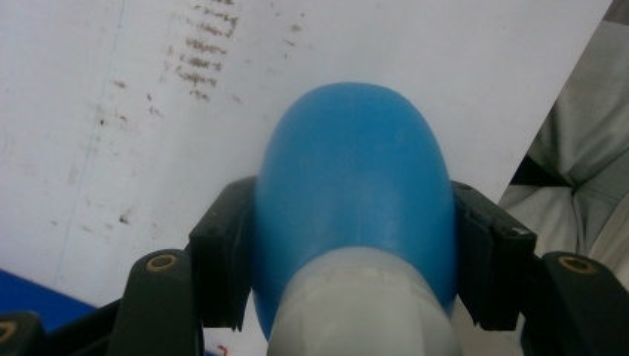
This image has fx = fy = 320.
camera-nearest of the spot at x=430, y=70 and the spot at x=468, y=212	The spot at x=468, y=212
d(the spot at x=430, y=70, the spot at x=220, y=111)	15.0 centimetres
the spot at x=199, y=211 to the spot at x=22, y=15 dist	18.2 centimetres
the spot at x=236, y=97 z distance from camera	22.8 centimetres
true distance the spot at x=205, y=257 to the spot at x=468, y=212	6.7 centimetres
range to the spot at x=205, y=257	7.4 centimetres
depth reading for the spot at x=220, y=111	23.1 centimetres
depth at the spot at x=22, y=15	22.4 centimetres
